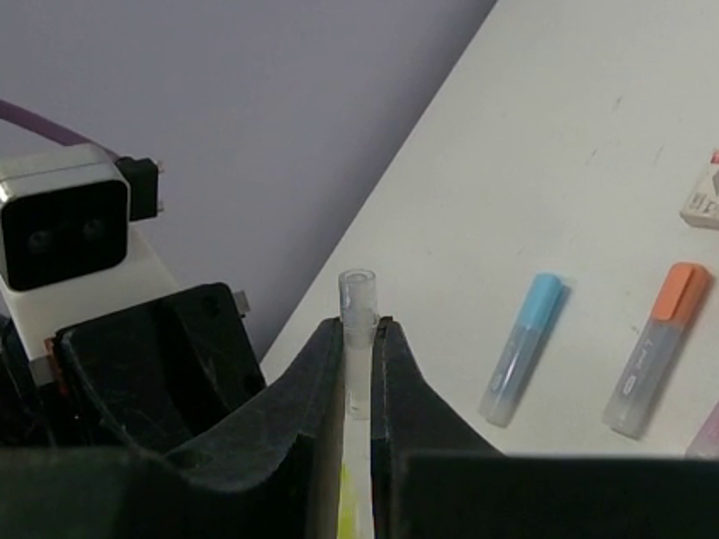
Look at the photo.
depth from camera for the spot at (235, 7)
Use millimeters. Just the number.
754
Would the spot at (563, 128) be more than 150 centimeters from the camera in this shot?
no
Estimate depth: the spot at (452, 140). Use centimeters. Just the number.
74.0
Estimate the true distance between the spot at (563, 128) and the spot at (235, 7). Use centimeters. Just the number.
39.8
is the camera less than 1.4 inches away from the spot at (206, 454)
no
